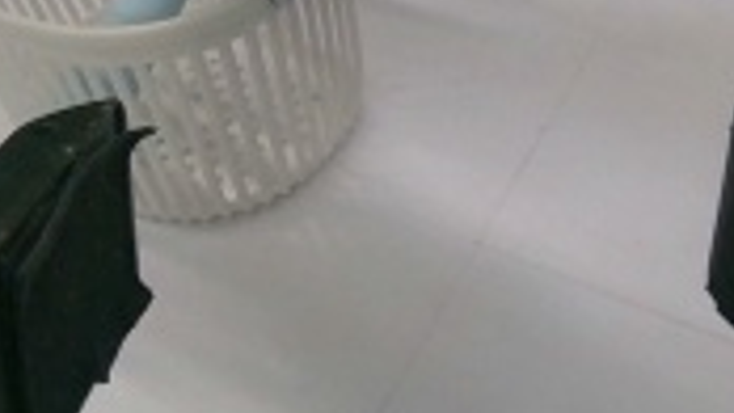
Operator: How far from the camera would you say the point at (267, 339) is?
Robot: Roughly 27.3 cm from the viewpoint.
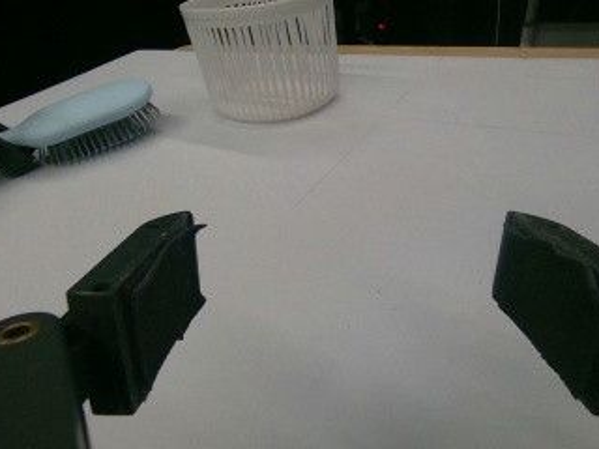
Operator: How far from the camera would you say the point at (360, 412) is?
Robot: Roughly 14.5 cm from the viewpoint.
